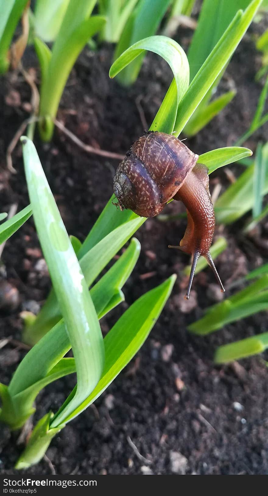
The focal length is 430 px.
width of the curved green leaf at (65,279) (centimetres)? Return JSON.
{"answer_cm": 0.7}
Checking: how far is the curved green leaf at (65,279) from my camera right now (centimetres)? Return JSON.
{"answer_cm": 9.3}
